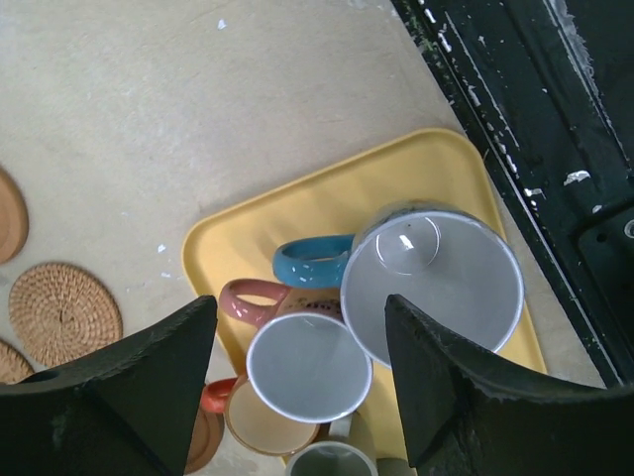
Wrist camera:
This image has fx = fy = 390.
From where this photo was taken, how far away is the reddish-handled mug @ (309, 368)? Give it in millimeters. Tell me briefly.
Seen from the camera, the reddish-handled mug @ (309, 368) lies at a depth of 246 mm.
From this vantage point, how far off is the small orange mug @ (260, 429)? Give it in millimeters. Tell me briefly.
From where the picture was taken, the small orange mug @ (260, 429) is about 267 mm away.
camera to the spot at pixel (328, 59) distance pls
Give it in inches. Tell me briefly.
From the viewpoint of this photo, the spot at pixel (328, 59) is 9.9 in away.
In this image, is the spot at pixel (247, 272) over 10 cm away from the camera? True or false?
True.
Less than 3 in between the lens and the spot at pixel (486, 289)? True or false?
False.
